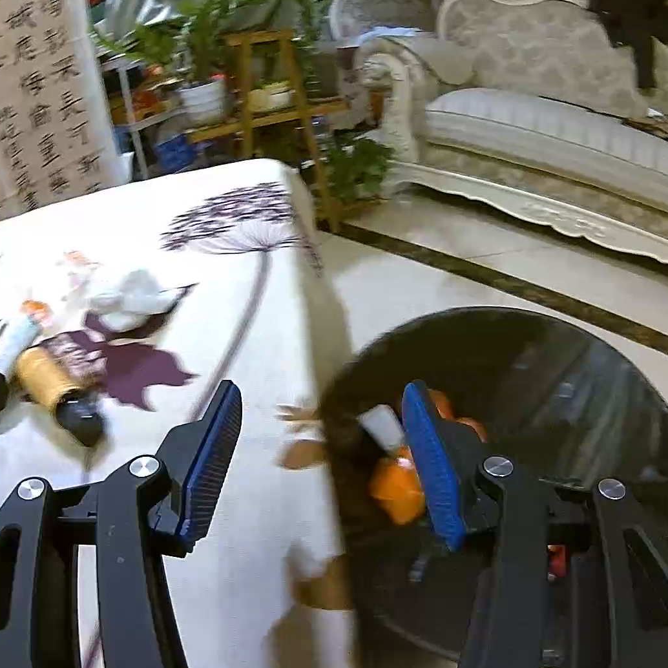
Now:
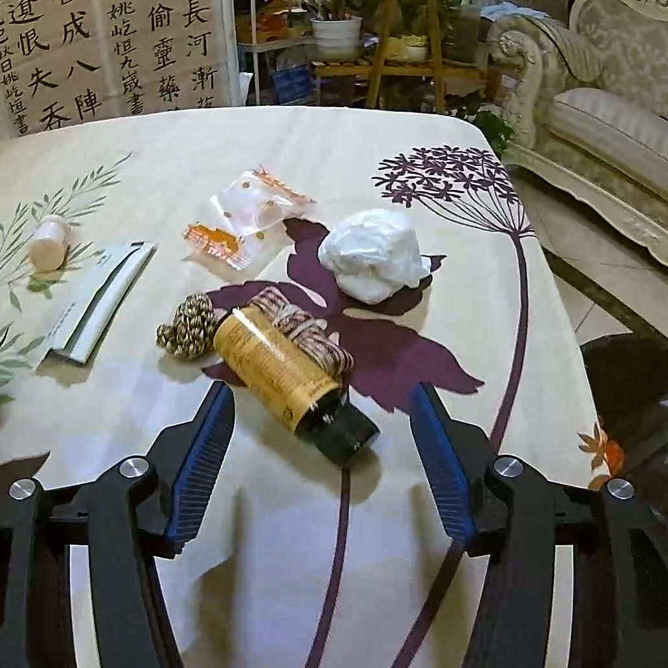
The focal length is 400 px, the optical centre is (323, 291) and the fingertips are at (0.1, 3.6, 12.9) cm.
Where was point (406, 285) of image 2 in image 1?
[151, 313]
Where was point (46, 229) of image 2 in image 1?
out of view
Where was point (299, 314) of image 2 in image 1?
[70, 348]
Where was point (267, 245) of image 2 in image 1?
[70, 305]
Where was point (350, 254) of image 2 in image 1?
[95, 298]
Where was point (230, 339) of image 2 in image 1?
[21, 370]
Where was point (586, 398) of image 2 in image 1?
[296, 376]
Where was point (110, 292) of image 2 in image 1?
out of view
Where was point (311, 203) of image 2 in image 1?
[100, 266]
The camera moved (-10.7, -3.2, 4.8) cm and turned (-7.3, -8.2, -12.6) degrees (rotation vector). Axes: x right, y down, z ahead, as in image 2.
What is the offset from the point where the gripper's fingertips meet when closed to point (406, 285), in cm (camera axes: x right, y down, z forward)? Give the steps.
In image 1: (151, 313)
Lens distortion: small
Without the rotation = (151, 313) rotated by (7.3, 8.2, 12.6) degrees = (219, 232)
Disparity in x = 219 − 406 = -187 px
Pixels from centre = 219 − 323 = -104 px
Depth = (focal length × move right − pixels from centre × move ahead) / disparity = (400 × (-10.7) − (-104) × 4.8) / (-187) = (-4280 − (-499.2)) / (-187) = -3780.8 / (-187) = 20.2 cm
Right of the camera = (x − centre x) × depth / focal length = (406 − 323) × 20.2 / 400 = 4.2 cm
Down from the camera = (y − centre y) × depth / focal length = (285 − 291) × 20.2 / 400 = -0.3 cm
From the fingertips = (right, down, depth) − fingertips = (4.2, -0.3, 20.2) − (0.1, 3.6, 12.9) = (4.1, -3.9, 7.3) cm
Between the fingers? no
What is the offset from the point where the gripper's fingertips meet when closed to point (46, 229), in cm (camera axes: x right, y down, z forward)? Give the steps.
In image 1: out of view, so can't triangulate
Depth ≈ 20.5 cm
Right of the camera ≈ -17.4 cm
Down from the camera ≈ -3.9 cm
From the fingertips = (right, down, depth) − fingertips = (-17.4, -3.9, 20.5) − (0.1, 3.6, 12.9) = (-17.5, -7.5, 7.6) cm
Between the fingers? no
